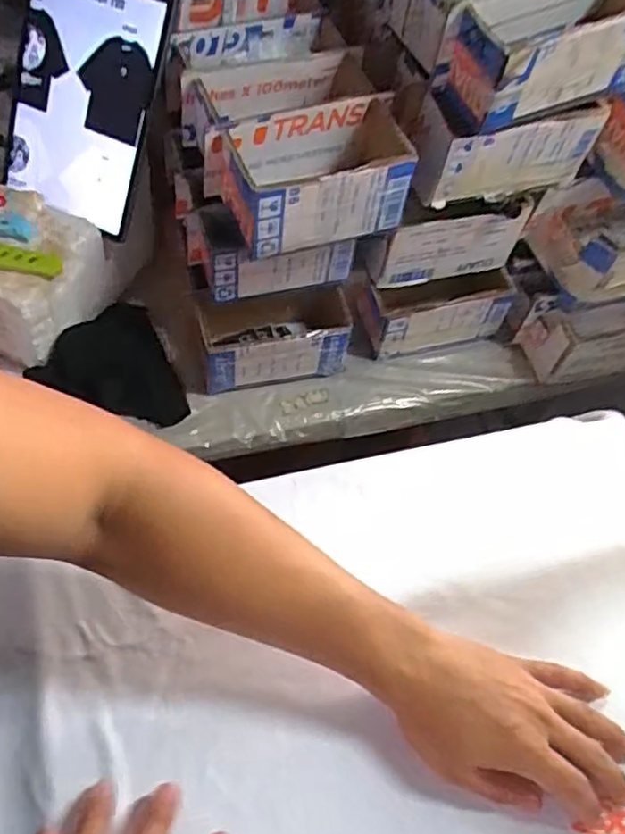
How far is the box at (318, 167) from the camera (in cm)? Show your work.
Opposite edges: (221, 196), (416, 155)
Real size ≈ 18.4 cm
Apparent size = √((416 − 221)² + (196 − 155)²) = 199 px
Focal length ≈ 640 px
Depth = focal length × real size ÷ apparent size = 640 × 18.4 ÷ 199 = 59.2 cm
